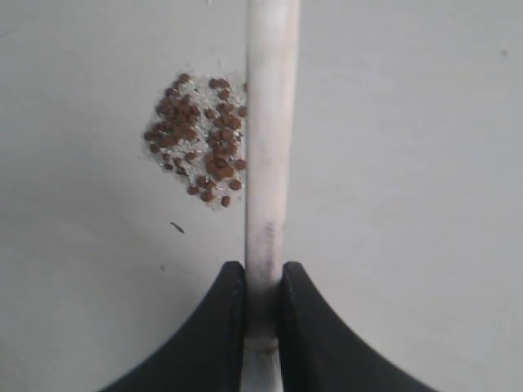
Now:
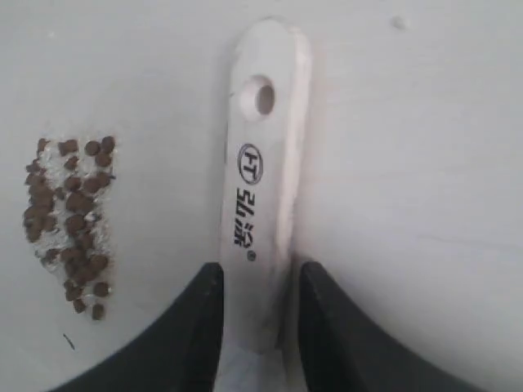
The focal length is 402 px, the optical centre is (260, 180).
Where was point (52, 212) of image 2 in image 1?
[194, 127]
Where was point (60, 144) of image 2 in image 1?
[209, 80]
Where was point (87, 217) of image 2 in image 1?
[234, 132]
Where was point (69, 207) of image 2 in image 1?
[216, 124]
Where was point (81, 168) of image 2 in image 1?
[234, 99]
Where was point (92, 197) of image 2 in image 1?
[240, 119]
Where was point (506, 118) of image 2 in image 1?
out of view
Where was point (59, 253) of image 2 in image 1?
[199, 156]
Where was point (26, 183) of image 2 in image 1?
[160, 104]
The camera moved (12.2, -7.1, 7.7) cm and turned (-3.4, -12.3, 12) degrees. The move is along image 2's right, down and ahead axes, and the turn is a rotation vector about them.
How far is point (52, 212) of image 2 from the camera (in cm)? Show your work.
Match in image 1: (194, 127)
Lens distortion: small
Corrected for the turn = (194, 127) rotated by (3.4, 12.3, -12) degrees = (268, 109)
Disparity in x = 268 - 52 = 216 px
Pixels from centre = 268 - 260 = 8 px
Depth = (focal length · move right - pixels from centre · move ahead) / disparity = (402 · 12.2 - 8 · 7.7) / 216 = (4904.4 - 61.6) / 216 = 4842.8 / 216 = 22.4 cm
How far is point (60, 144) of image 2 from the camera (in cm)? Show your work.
Match in image 1: (209, 80)
Lens distortion: small
Corrected for the turn = (209, 80) rotated by (3.4, 12.3, -12) degrees = (273, 59)
Disparity in x = 273 - 60 = 213 px
Pixels from centre = 273 - 260 = 13 px
Depth = (focal length · move right - pixels from centre · move ahead) / disparity = (402 · 12.2 - 13 · 7.7) / 213 = (4904.4 - 100.1) / 213 = 4804.3 / 213 = 22.6 cm
